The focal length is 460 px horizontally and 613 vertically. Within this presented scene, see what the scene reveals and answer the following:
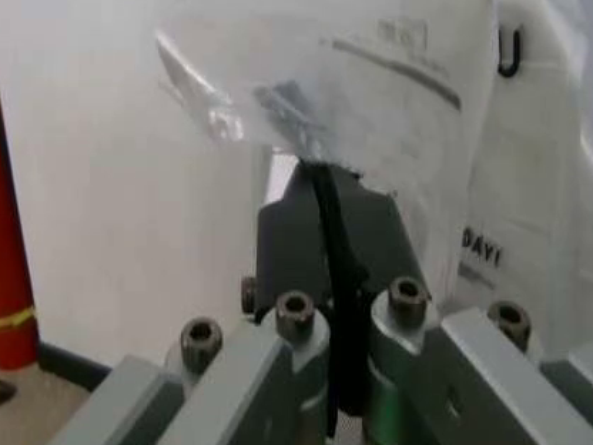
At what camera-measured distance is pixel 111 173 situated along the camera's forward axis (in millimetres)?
733

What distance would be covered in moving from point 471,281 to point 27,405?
0.809m

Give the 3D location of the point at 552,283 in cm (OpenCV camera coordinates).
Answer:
(20.7, 3.6, 39.0)

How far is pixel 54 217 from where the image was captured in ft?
2.709

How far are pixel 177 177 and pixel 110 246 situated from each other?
0.189 meters

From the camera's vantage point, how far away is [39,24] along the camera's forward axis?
28.92 inches

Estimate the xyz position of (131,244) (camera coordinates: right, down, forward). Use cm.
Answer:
(-27.2, 2.7, 74.7)

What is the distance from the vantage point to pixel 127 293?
2.552ft

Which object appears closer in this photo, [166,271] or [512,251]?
[512,251]

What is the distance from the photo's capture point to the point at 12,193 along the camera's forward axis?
892 mm

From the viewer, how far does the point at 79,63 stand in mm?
713

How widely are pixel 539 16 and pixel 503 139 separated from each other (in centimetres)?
8.1

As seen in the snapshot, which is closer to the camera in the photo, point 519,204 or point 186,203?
point 519,204

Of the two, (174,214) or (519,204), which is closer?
(519,204)

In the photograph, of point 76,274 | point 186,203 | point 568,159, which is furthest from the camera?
point 76,274

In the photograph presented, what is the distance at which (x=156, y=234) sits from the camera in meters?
0.719

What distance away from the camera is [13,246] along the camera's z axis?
0.911 meters

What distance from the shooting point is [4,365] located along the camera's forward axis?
0.946 meters

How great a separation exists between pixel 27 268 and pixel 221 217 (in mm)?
533

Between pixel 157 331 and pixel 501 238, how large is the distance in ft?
1.796

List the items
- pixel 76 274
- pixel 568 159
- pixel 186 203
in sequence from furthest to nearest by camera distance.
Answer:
pixel 76 274, pixel 186 203, pixel 568 159

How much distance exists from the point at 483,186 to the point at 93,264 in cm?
65.3

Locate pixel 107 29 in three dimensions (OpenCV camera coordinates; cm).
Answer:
(-28.8, -22.0, 67.2)
